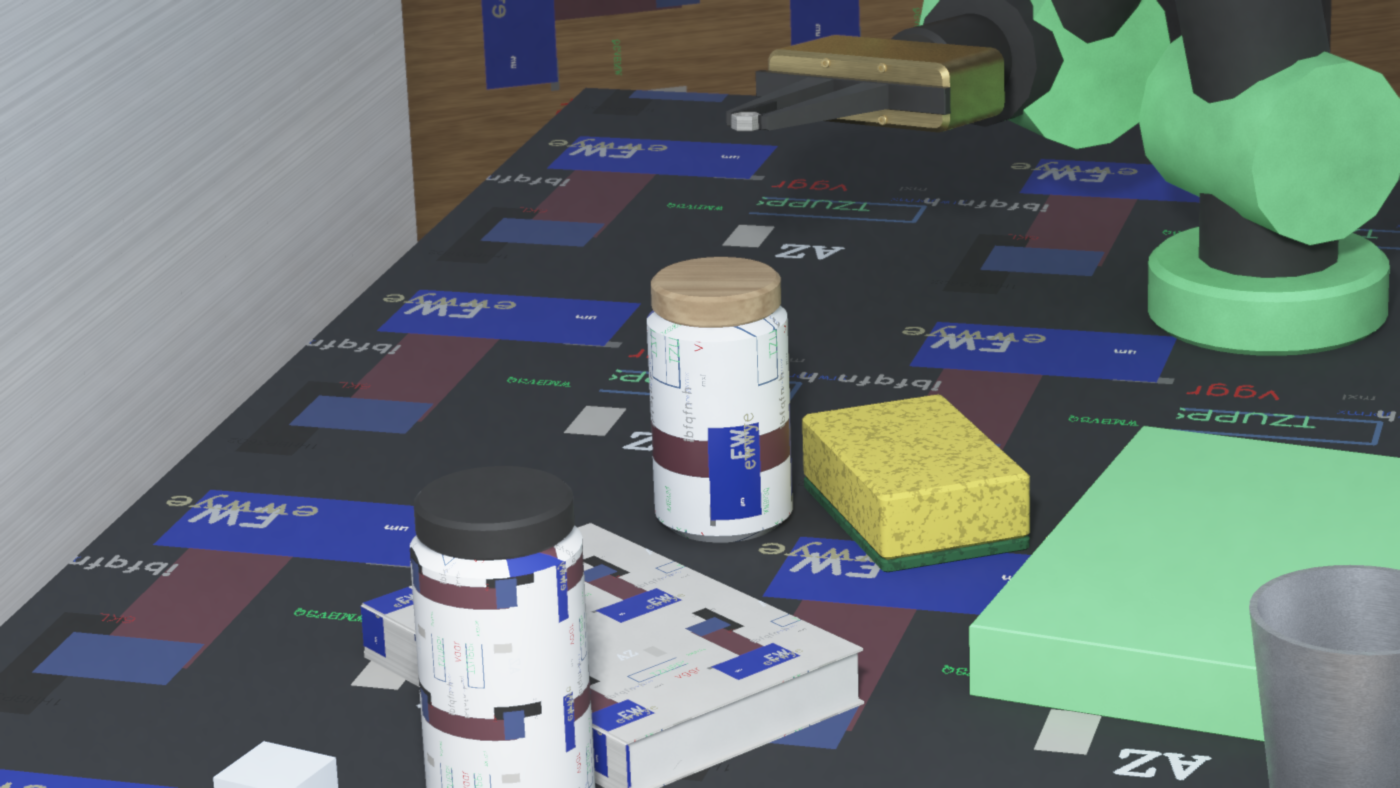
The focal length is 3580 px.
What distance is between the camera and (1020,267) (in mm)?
2015

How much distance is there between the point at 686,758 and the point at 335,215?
944 mm

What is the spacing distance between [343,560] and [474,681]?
339 mm

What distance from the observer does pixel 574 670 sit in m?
1.351

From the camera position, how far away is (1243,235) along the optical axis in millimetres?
1876

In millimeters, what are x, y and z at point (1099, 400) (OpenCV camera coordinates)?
(203, 3, 1820)

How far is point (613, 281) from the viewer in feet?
6.620

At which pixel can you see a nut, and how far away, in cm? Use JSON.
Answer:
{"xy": [745, 121], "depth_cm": 173.7}

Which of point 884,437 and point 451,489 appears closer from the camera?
point 451,489

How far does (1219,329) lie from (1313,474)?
24.8 cm

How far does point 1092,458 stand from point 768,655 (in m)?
0.313

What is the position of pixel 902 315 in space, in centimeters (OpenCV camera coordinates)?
(11.0, -4.3, 194.8)

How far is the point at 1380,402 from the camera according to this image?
180.3cm

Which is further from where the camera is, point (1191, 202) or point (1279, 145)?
point (1191, 202)

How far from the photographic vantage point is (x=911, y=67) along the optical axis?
1.795 metres

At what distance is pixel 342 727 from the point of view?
150.1cm

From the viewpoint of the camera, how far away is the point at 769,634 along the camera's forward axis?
151.1 cm

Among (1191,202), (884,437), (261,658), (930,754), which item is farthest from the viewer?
(1191,202)
